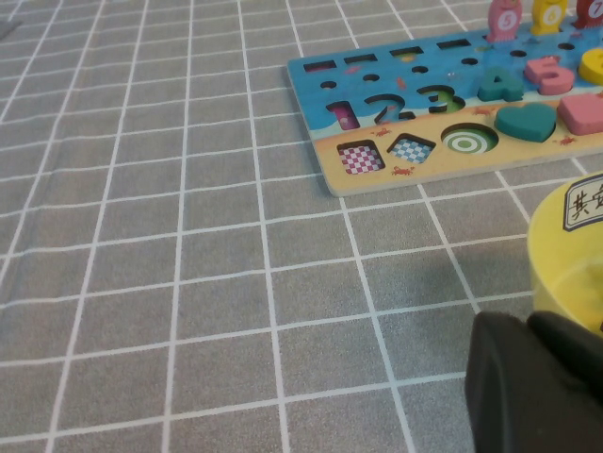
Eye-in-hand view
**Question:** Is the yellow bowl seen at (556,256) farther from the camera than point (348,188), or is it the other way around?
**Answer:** point (348,188)

